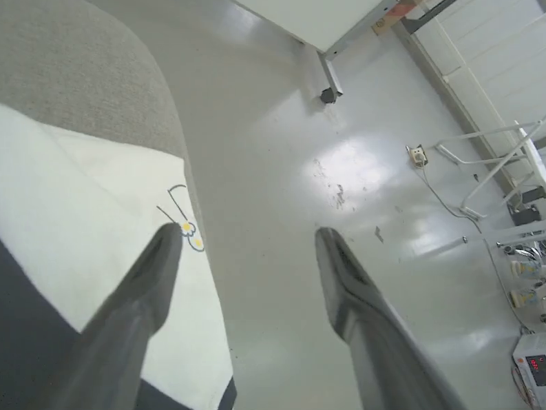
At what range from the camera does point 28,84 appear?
0.21 metres

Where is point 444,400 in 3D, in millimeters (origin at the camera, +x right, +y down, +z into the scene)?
(28, 33, 59)

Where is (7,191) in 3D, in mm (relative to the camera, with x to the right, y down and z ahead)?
(-118, -6, 138)

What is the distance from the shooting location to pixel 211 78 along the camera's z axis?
983 millimetres

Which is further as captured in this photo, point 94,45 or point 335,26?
point 335,26

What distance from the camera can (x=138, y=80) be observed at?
0.993 ft

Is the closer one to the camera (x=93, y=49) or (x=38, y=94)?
(x=38, y=94)

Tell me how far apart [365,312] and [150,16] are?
1.05 m

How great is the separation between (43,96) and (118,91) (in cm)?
6.8

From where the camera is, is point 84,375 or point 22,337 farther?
point 22,337

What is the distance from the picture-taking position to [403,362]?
6.6 cm

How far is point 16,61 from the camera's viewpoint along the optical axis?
0.21 m

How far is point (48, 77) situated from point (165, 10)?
88.5cm

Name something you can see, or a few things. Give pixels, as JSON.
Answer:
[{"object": "glossy floor", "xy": [310, 198]}]

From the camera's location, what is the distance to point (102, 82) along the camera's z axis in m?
0.26

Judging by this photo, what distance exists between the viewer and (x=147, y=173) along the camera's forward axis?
260mm

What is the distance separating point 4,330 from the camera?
0.13 metres

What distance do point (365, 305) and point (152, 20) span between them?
104.0 centimetres
